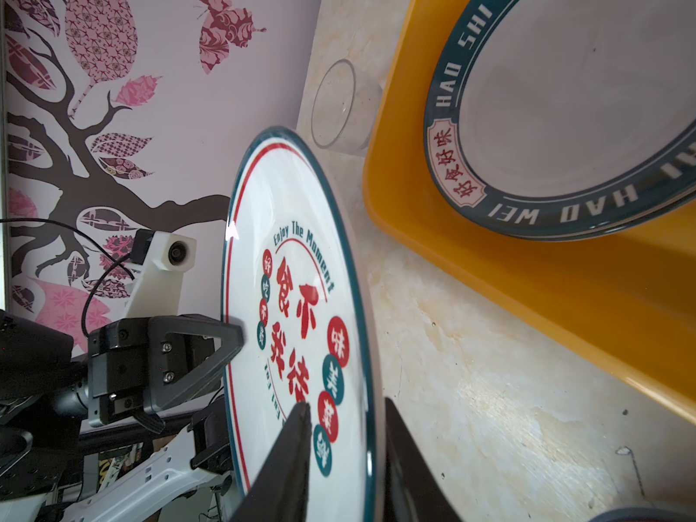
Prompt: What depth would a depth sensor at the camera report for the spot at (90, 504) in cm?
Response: 40.3

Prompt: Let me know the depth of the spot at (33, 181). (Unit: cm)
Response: 46.0

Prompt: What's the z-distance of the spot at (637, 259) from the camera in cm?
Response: 17.3

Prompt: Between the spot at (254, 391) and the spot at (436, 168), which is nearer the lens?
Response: spot at (254, 391)

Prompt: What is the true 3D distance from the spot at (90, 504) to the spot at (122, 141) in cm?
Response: 51.9

